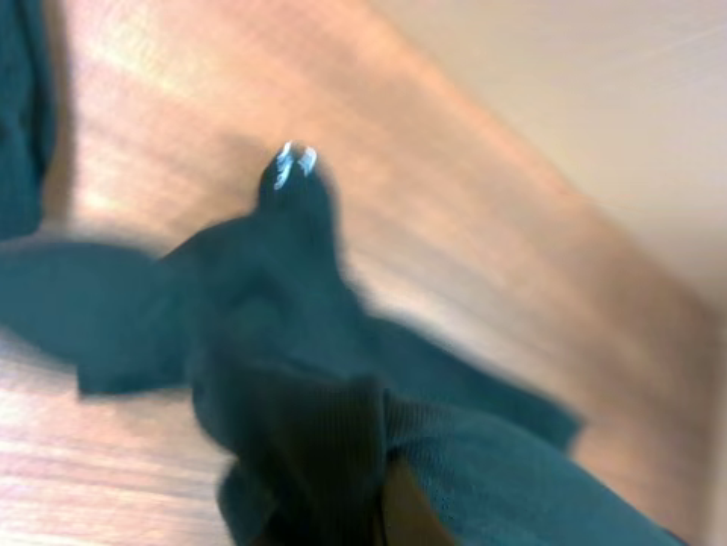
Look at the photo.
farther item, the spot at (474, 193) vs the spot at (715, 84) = The spot at (474, 193)
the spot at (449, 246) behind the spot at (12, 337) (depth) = 0.226 meters
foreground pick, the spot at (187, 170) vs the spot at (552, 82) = The spot at (187, 170)
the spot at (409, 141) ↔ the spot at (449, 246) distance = 0.118 meters
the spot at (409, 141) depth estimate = 0.507 meters
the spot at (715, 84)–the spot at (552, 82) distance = 0.138 meters
